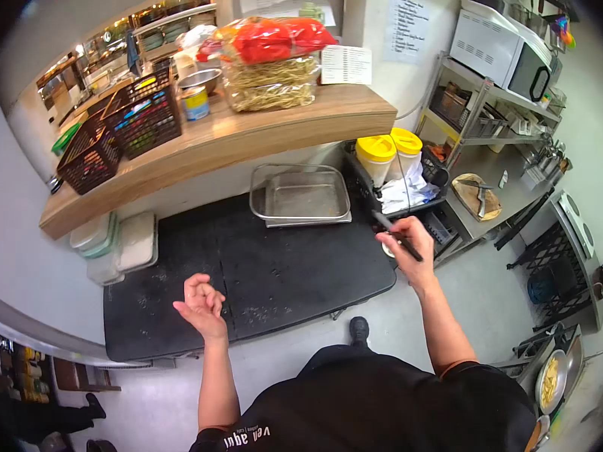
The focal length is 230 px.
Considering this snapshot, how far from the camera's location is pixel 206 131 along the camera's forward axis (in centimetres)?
51.5

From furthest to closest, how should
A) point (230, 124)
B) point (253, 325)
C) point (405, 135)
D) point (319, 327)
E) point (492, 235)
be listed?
point (492, 235)
point (319, 327)
point (405, 135)
point (253, 325)
point (230, 124)

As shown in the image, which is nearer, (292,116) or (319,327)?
(292,116)

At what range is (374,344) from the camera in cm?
128.9

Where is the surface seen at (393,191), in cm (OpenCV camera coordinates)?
(42.7, -16.1, 101.1)

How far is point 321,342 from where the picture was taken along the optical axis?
52.32 inches

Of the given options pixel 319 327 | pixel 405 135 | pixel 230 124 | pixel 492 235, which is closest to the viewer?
pixel 230 124

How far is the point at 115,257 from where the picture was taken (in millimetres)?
711

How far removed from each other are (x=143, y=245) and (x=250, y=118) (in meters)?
0.657

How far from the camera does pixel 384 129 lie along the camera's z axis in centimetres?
65.1

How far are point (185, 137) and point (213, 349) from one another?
1.604ft

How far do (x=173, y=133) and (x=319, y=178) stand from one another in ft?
2.130

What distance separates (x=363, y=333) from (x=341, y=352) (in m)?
0.950

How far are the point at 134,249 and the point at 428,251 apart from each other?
99.1 centimetres

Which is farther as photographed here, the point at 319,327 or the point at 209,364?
the point at 319,327

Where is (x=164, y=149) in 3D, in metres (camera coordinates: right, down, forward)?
(-0.341, -0.195, 0.483)

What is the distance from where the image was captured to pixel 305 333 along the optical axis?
4.446 feet

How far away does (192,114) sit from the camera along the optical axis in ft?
1.714

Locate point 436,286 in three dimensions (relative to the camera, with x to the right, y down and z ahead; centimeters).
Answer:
(23.5, 10.2, 34.3)

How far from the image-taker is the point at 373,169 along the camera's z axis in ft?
2.949

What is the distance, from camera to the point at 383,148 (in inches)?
33.92

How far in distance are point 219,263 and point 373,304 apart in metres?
0.995

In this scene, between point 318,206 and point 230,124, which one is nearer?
point 230,124
